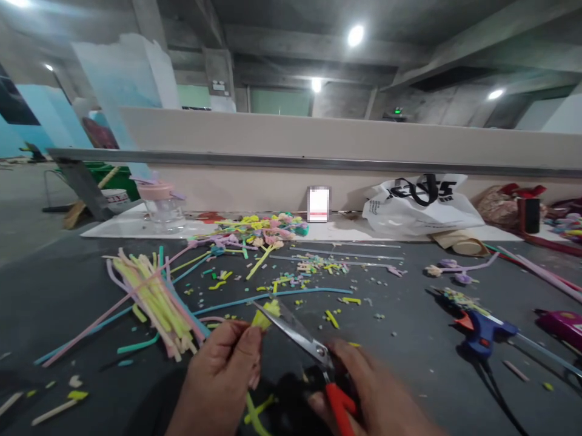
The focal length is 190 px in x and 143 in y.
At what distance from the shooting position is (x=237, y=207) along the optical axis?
72.8 centimetres

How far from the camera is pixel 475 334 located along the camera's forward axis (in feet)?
0.949

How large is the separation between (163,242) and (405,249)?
0.693 m

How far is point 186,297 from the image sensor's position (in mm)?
352

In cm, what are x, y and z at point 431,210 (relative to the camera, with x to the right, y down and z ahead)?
(41.5, -3.0, 55.2)

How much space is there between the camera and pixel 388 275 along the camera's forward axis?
43.3 centimetres

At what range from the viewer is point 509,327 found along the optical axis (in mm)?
296

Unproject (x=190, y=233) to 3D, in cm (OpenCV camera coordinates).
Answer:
(-30.6, 6.4, 57.8)

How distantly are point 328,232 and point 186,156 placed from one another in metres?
0.517

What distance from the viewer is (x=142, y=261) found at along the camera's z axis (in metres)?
0.434

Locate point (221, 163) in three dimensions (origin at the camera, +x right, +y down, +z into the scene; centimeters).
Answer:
(-20.4, -21.2, 56.3)

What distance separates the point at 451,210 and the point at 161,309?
782 mm

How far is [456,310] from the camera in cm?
34.1

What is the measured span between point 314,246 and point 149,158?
22.35 inches

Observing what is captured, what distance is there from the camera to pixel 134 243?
52.2cm

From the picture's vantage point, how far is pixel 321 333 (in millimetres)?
293

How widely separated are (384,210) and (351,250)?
8.50 inches

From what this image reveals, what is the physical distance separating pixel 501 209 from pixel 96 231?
1377mm
